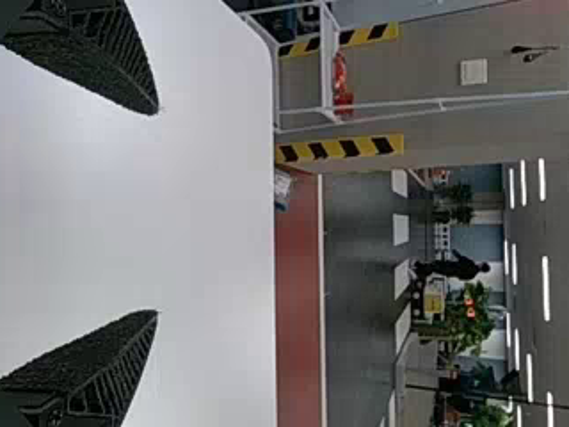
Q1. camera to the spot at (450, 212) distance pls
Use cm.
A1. ~923.7 centimeters

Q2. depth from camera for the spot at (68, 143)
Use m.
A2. ~0.308 meters

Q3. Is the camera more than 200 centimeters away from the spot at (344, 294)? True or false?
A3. true

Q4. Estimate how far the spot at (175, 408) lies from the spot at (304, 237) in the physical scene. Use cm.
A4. ~250.8 centimeters

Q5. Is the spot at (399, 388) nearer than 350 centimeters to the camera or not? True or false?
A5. false

